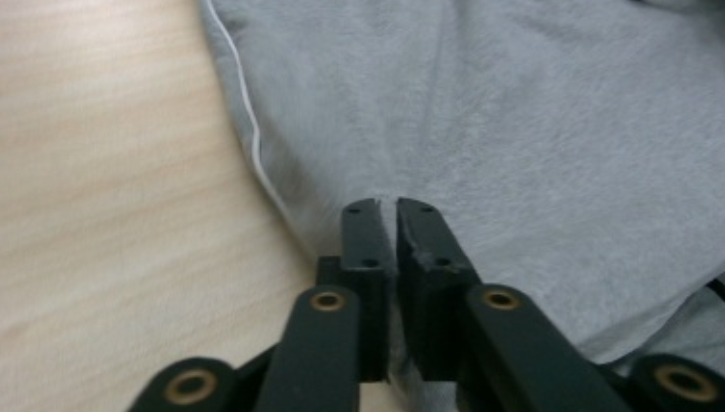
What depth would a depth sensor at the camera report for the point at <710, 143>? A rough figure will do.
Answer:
260mm
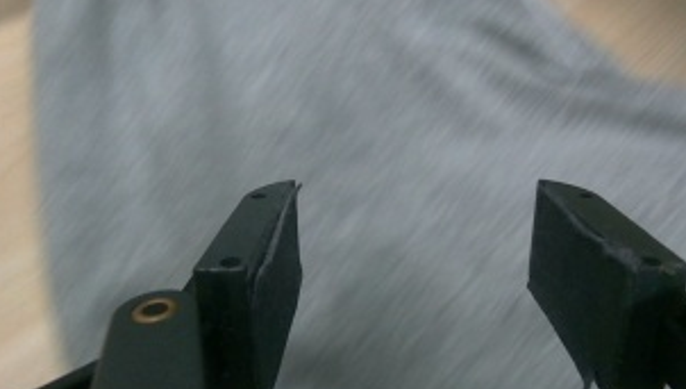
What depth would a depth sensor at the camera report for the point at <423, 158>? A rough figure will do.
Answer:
179mm
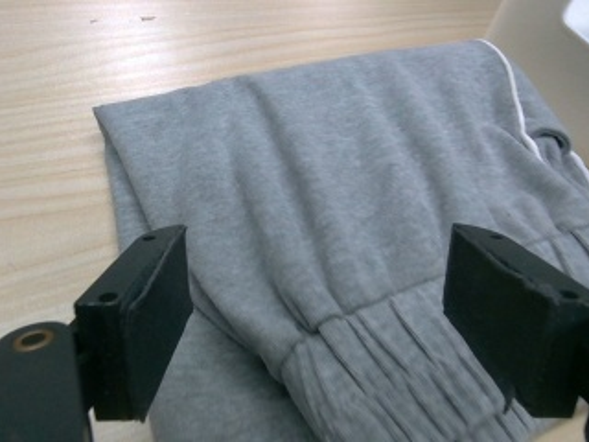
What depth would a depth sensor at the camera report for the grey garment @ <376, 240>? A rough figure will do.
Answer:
145mm
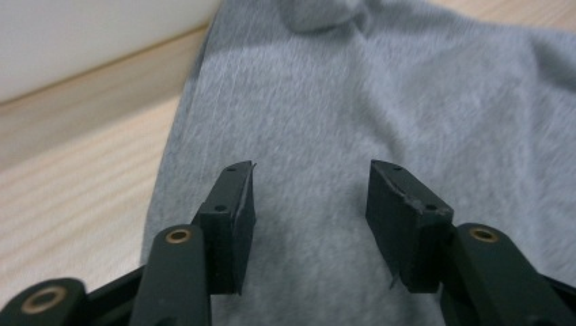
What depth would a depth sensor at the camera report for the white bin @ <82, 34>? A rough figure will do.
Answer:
129mm
